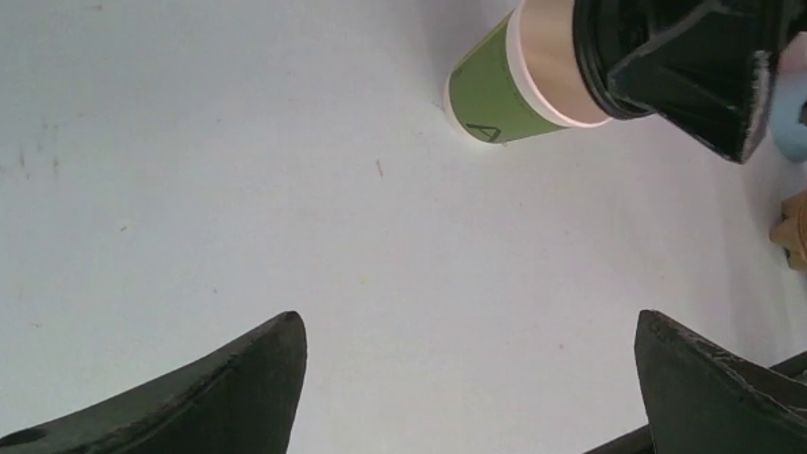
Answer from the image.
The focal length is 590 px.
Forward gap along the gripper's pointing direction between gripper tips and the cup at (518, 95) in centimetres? 20.6 centimeters
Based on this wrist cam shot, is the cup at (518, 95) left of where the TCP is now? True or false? false
